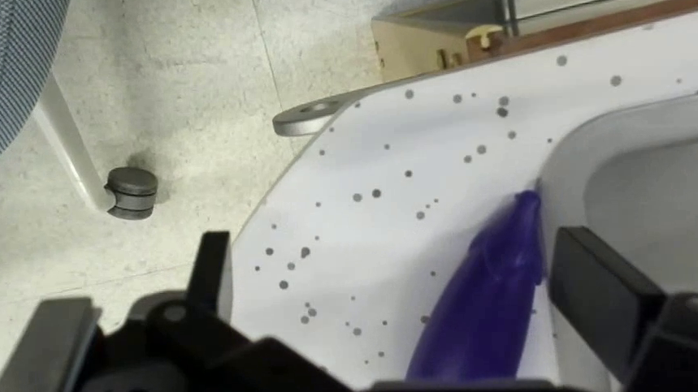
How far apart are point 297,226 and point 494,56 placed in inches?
3.49

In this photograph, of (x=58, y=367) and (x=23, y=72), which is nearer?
(x=58, y=367)

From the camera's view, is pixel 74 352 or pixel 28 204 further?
pixel 28 204

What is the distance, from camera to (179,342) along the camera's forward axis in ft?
0.327

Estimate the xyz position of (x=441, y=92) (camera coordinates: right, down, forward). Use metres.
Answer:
(0.030, -0.034, 0.197)

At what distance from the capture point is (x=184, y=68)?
0.779 metres

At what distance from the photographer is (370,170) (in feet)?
0.671

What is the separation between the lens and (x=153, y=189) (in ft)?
2.613

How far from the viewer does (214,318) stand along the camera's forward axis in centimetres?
10.7

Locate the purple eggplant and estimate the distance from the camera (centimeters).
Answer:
(483,296), 18.4 centimeters

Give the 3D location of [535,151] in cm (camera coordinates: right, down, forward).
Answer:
(6.1, -1.5, 20.2)

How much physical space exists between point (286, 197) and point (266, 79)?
0.600m

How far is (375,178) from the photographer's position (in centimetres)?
20.5

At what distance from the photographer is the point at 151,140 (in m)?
0.809

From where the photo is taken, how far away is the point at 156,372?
0.099 meters

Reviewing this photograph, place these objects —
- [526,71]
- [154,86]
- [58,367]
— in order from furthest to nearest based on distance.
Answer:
1. [154,86]
2. [526,71]
3. [58,367]

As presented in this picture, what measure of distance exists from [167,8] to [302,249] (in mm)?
643

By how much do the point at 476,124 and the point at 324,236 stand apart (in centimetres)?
6.4

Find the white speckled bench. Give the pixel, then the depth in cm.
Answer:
[337, 231], 21.1 cm
